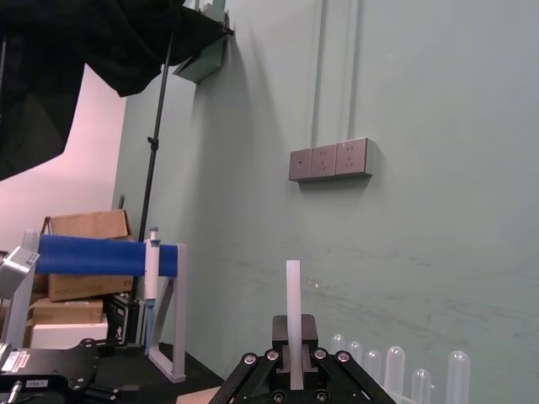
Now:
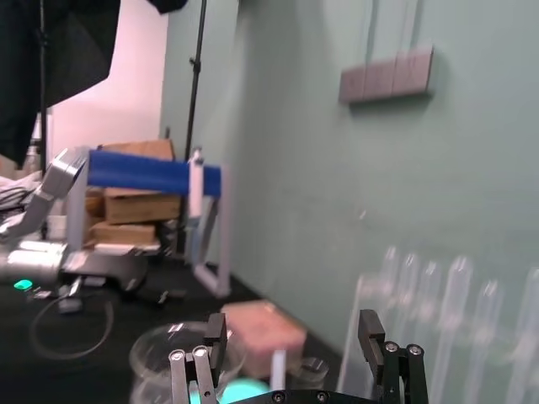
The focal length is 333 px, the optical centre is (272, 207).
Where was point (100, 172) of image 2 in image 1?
[51, 258]
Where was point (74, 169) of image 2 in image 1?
[26, 269]
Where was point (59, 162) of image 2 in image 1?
[10, 262]
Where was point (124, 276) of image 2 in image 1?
[71, 376]
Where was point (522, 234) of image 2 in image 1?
[456, 301]
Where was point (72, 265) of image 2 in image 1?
[12, 367]
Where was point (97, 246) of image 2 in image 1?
[36, 327]
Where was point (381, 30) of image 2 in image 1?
[322, 120]
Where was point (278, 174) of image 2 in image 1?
[234, 246]
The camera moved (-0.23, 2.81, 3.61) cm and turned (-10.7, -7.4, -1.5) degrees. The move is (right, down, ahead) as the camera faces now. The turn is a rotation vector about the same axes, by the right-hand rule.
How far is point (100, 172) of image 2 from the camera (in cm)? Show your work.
Match in image 1: (51, 258)
Lens distortion: small
Without the rotation = (51, 258) rotated by (10.7, 7.4, 1.5) degrees = (110, 189)
Disparity in y = 189 − 172 = 17 px
Pixels from centre = 189 − 207 = -18 px
Depth = (focal length × move down − pixels from centre × move ahead) ÷ disparity = (333 × 2.81 − (-18) × 3.61) ÷ 17 = (935.73 − (-64.98)) ÷ 17 = 1000.71 ÷ 17 = 58.9 cm
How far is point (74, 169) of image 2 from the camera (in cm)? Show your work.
Match in image 1: (26, 269)
Lens distortion: small
Without the rotation = (26, 269) rotated by (10.7, 7.4, 1.5) degrees = (89, 198)
Disparity in y = 198 − 169 = 29 px
Pixels from centre = 198 − 207 = -9 px
Depth = (focal length × move down − pixels from centre × move ahead) ÷ disparity = (333 × 2.81 − (-9) × 3.61) ÷ 29 = (935.73 − (-32.49)) ÷ 29 = 968.22 ÷ 29 = 33.4 cm
